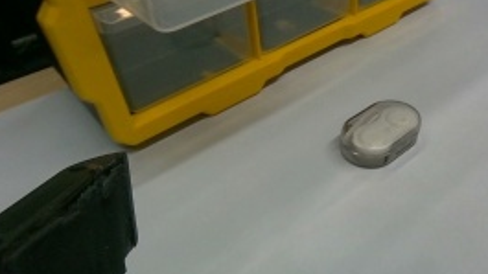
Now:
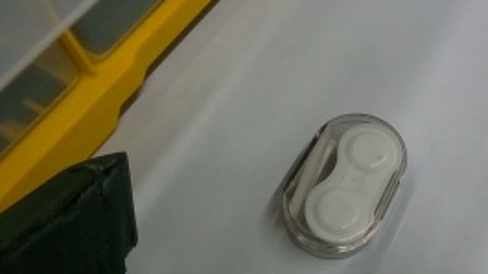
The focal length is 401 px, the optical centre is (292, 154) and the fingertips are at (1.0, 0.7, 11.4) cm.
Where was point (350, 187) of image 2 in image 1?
[382, 129]
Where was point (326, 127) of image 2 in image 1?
[377, 104]
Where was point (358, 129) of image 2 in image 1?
[394, 107]
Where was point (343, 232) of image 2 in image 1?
[371, 145]
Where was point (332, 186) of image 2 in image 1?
[372, 127]
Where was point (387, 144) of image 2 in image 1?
[410, 116]
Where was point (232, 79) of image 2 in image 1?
[332, 83]
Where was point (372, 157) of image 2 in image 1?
[400, 119]
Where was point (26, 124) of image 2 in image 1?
[217, 72]
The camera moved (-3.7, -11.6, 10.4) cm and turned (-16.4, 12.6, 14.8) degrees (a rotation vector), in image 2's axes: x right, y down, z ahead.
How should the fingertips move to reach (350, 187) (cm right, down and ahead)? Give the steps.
Match in image 1: (382, 129)
Lens distortion: small
Corrected for the turn = (382, 129) rotated by (16.4, -12.6, -14.8) degrees = (271, -1)
Shift in y = -1 - 187 = -188 px
Pixels from centre = -1 - 154 = -155 px
Depth = (focal length × move down - pixels from centre × move ahead) / shift = (401 × (-11.6) - (-155) × 10.4) / (-188) = (-4651.6 - (-1612)) / (-188) = -3039.6 / (-188) = 16.2 cm
Right of the camera = (x - centre x) × depth / focal length = (350 - 292) × 16.2 / 401 = 2.3 cm
Down from the camera = (y - centre y) × depth / focal length = (187 - 154) × 16.2 / 401 = 1.3 cm
From the fingertips = (right, down, depth) - fingertips = (2.3, 1.3, 16.2) - (1.0, 0.7, 11.4) = (1.3, 0.6, 4.8) cm
Between the fingers? no
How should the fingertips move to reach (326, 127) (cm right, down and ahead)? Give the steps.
Match in image 1: (377, 104)
Lens distortion: small
Corrected for the turn = (377, 104) rotated by (16.4, -12.6, -14.8) degrees = (259, -28)
Shift in y = -28 - 127 = -155 px
Pixels from centre = -28 - 154 = -182 px
Depth = (focal length × move down - pixels from centre × move ahead) / shift = (401 × (-11.6) - (-182) × 10.4) / (-155) = (-4651.6 - (-1892.8)) / (-155) = -2758.8 / (-155) = 17.8 cm
Right of the camera = (x - centre x) × depth / focal length = (326 - 292) × 17.8 / 401 = 1.5 cm
Down from the camera = (y - centre y) × depth / focal length = (127 - 154) × 17.8 / 401 = -1.2 cm
From the fingertips = (right, down, depth) - fingertips = (1.5, -1.2, 17.8) - (1.0, 0.7, 11.4) = (0.5, -1.9, 6.4) cm
Between the fingers? no
